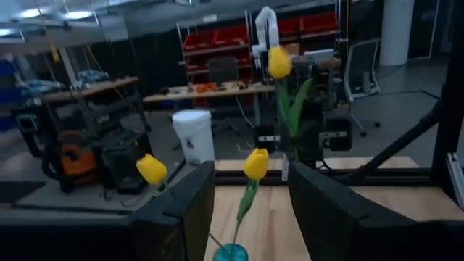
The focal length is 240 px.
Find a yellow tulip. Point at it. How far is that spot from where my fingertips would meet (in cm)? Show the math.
Where the fingertips would meet: pixel (255, 173), depth ≈ 11.0 cm
Yellow tulip: pixel (257, 162), depth ≈ 32.2 cm
Ahead = object depth - fingertip depth = 32.2 - 11.0 = 21.2 cm
Right of the fingertips ≈ 2.2 cm
Down from the fingertips ≈ 2.2 cm
Distance = √(ahead² + right² + down²) = √(21.2² + 2.2² + 2.2²) = 21.4 cm
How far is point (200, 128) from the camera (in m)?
2.52
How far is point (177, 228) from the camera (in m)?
0.06
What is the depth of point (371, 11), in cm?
423.5
